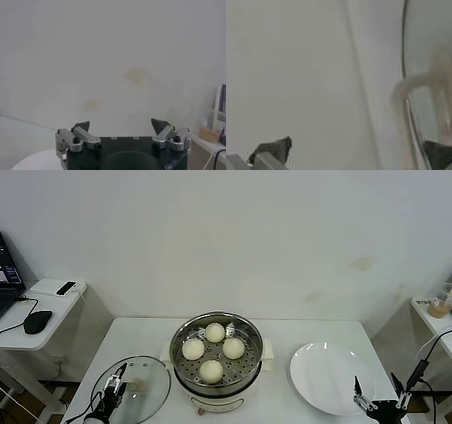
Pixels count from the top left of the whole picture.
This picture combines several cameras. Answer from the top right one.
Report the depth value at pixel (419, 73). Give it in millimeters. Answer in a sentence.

Along the camera's viewing axis, pixel (419, 73) is 350 millimeters out.

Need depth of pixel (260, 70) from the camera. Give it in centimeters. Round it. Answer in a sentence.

In camera coordinates, pixel (260, 70) has a depth of 57 centimeters.

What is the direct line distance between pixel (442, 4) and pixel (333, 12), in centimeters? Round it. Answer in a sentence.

As the crow flies, pixel (442, 4) to pixel (333, 12) is 33 centimeters.

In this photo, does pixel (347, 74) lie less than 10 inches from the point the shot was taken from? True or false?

False

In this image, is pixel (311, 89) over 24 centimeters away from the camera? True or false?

True

